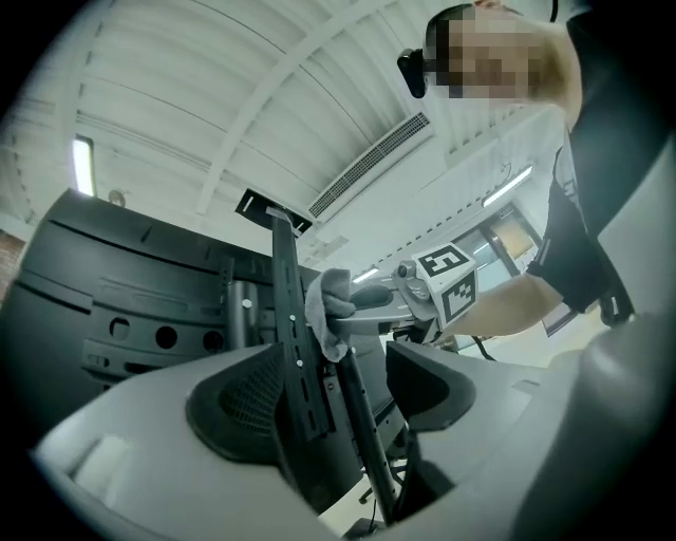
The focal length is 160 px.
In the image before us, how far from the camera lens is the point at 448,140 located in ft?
4.39

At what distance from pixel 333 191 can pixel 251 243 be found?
1327mm

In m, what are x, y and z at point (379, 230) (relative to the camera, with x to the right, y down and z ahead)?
(0.731, -0.641, 2.645)

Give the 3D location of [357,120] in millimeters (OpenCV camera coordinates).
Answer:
(178, -1284, 1091)

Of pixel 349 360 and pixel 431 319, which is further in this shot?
pixel 349 360

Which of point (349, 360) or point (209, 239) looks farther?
point (209, 239)

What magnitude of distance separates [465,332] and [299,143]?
161.3cm

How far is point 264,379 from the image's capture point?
0.217 ft

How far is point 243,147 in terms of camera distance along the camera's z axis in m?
1.03

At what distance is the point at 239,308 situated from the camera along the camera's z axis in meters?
0.20

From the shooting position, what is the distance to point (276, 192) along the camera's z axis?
4.992 ft

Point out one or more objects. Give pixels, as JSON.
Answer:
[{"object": "cloth", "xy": [329, 312]}]

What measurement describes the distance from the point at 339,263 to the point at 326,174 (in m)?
1.91

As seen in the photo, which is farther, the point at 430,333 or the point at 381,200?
the point at 381,200

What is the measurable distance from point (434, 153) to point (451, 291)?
5.623ft

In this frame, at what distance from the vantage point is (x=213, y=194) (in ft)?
4.20

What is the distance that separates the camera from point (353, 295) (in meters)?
0.23

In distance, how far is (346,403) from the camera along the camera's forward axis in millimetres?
275
